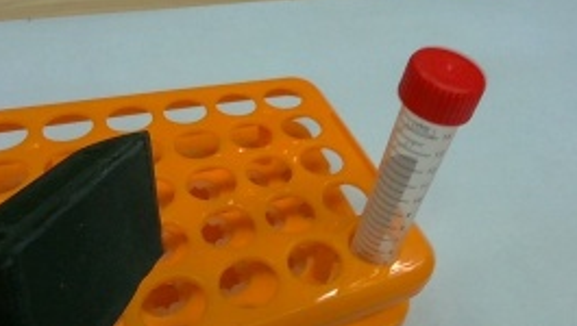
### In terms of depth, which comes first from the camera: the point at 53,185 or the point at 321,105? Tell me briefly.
Pretty sure it's the point at 53,185.

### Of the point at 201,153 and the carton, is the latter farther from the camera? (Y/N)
This photo doesn't show any carton.

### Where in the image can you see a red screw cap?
440,88

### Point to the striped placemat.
I don't see any striped placemat in this image.

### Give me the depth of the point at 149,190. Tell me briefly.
3.4 inches, roughly.

